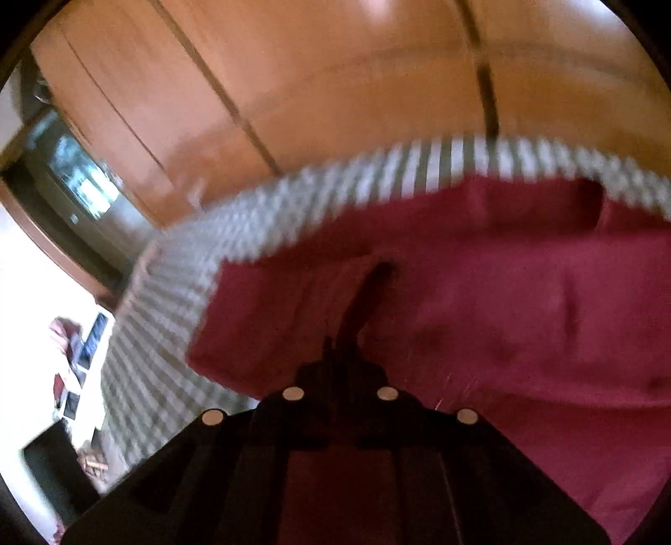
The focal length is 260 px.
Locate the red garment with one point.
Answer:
(503, 302)

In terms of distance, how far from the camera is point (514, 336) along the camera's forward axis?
119mm

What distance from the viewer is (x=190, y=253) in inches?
16.73

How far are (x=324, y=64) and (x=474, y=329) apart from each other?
34.1 centimetres

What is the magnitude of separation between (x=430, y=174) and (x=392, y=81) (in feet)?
0.434

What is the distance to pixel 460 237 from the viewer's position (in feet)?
0.602

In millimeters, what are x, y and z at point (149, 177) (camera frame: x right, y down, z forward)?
(-571, -323, 603)

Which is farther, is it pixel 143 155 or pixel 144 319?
pixel 143 155

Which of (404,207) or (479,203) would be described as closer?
(479,203)

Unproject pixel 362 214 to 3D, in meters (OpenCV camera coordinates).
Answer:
(0.030, -0.068, 0.257)

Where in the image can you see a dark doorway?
[80,189]

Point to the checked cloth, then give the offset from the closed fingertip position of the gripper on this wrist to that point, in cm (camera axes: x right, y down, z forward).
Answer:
(168, 302), offset (-27.2, -0.1, 23.1)

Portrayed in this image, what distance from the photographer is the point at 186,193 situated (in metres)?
0.616

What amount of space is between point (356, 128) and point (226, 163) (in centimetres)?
30.0

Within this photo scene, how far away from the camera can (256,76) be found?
28.2 centimetres

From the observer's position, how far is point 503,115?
211 mm

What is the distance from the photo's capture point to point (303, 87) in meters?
0.286

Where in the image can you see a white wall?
(31, 293)

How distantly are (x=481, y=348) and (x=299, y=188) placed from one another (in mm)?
323

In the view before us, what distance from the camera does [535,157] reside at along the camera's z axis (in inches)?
7.82

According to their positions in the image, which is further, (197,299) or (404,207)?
(197,299)
